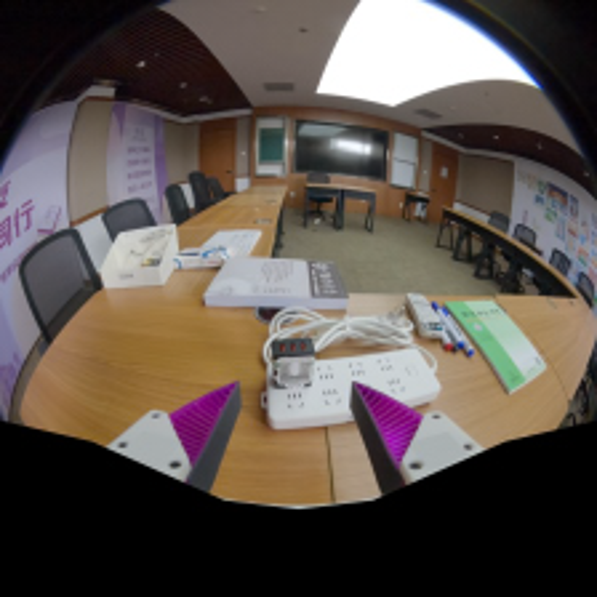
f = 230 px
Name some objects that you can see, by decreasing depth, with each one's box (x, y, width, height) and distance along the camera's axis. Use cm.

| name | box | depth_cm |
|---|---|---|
| large black screen | [296, 120, 93, 61] | 459.9 |
| black office chair | [306, 173, 30, 48] | 401.7 |
| black office chair | [205, 176, 27, 27] | 285.7 |
| black office chair | [189, 171, 27, 42] | 219.4 |
| black office chair | [165, 184, 24, 43] | 163.4 |
| black office chair | [101, 197, 56, 43] | 114.5 |
| white cardboard box | [101, 224, 78, 64] | 50.5 |
| thick white book | [203, 256, 146, 53] | 48.7 |
| white remote control | [405, 293, 37, 45] | 40.4 |
| marker pen | [440, 306, 34, 51] | 34.5 |
| white power strip | [261, 349, 179, 80] | 26.7 |

